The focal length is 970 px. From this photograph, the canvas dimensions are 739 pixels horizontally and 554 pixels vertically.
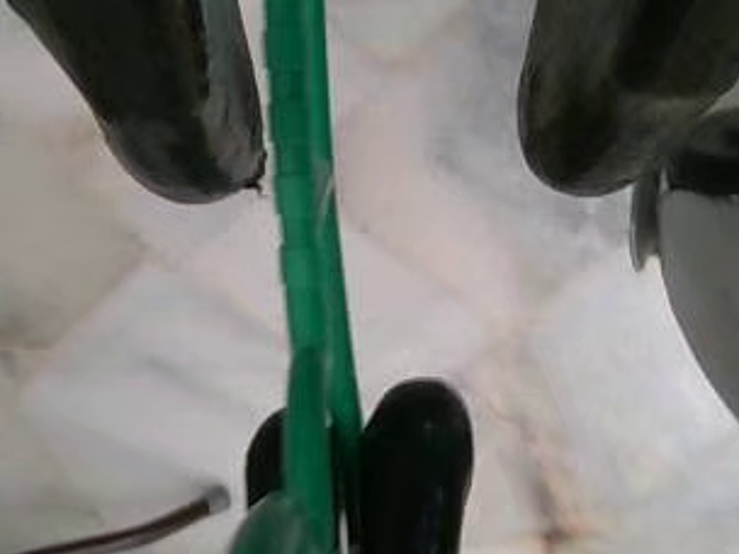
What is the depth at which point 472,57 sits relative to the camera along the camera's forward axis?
75.8cm

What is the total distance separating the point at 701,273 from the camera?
1.096 feet

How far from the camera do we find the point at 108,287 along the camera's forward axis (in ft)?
2.919

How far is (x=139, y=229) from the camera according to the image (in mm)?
858

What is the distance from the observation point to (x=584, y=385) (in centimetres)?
89.6

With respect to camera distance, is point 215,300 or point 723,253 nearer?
point 723,253

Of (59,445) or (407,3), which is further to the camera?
(59,445)

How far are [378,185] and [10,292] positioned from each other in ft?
1.217

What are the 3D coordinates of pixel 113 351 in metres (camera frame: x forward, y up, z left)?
(0.922, -0.072, 0.249)

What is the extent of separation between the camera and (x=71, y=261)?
2.884ft

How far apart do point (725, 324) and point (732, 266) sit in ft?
0.065

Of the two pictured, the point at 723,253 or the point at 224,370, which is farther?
the point at 224,370

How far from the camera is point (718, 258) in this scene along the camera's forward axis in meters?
0.328

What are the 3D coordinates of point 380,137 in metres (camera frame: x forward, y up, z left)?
(0.796, 0.115, -0.008)

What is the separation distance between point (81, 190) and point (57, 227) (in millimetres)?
46

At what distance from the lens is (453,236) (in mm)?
834

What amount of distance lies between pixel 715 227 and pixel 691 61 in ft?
0.917

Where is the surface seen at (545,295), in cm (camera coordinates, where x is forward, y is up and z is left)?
(85.3, -1.6, -15.2)

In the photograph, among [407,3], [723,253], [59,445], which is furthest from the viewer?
[59,445]

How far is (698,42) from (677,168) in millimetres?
311

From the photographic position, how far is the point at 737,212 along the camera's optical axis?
337 mm

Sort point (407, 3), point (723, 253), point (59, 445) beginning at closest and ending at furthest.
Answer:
point (723, 253), point (407, 3), point (59, 445)

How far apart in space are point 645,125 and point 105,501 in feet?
3.317
